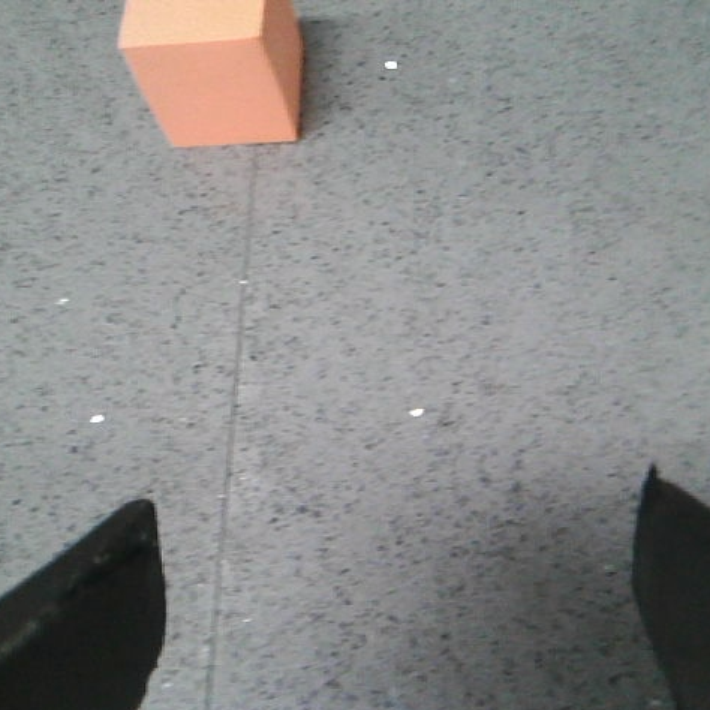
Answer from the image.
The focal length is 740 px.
fingers to the orange cube forward along the approach axis	0.225 metres.
TCP lateral offset to the orange cube	0.074 metres left.
up-down alignment to the orange cube, tool frame	0.071 metres up.
